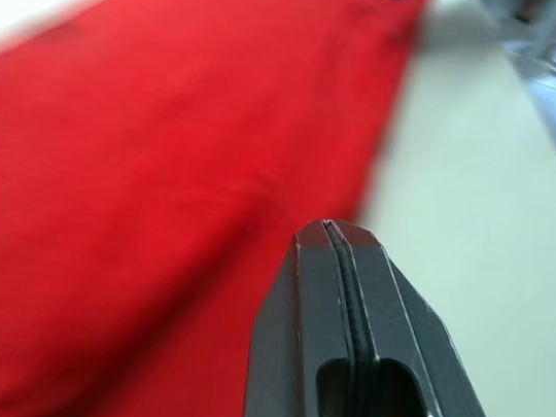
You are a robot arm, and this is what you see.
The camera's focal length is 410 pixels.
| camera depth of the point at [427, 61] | 25.3 centimeters |
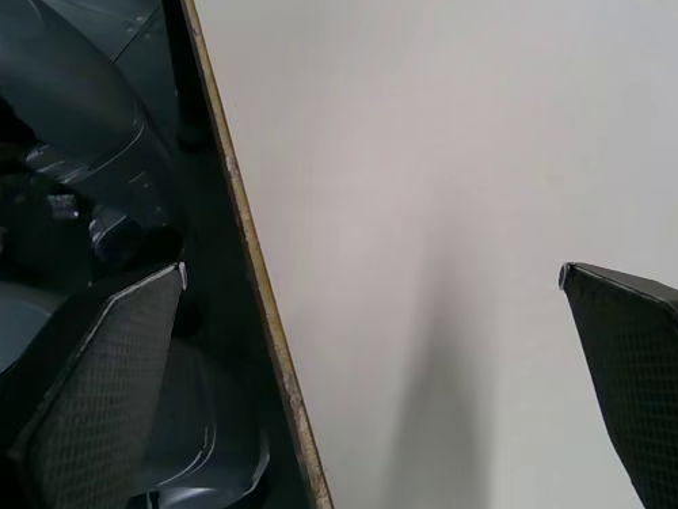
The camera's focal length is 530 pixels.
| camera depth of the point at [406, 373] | 13.4 centimeters |
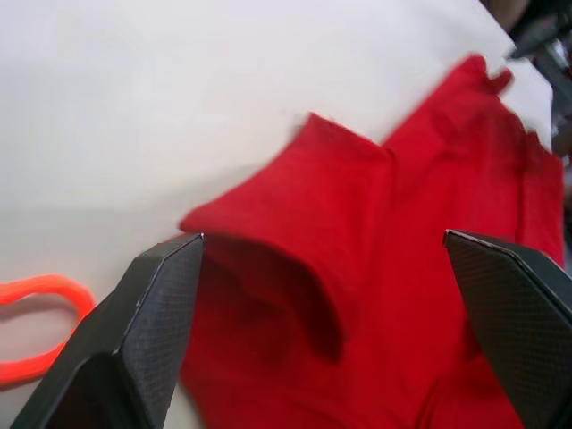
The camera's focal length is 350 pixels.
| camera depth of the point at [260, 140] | 17.4 centimeters |
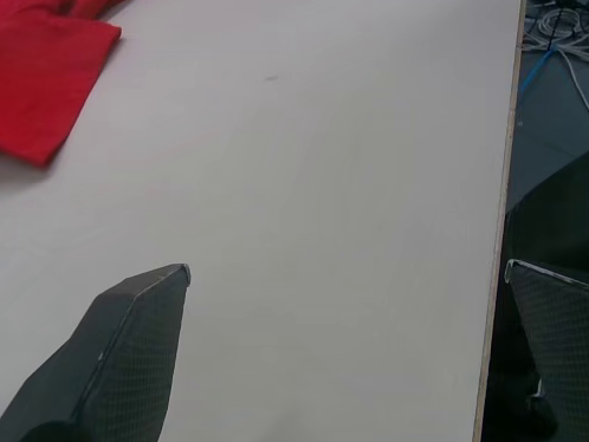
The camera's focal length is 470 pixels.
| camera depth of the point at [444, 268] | 15.5 centimeters |
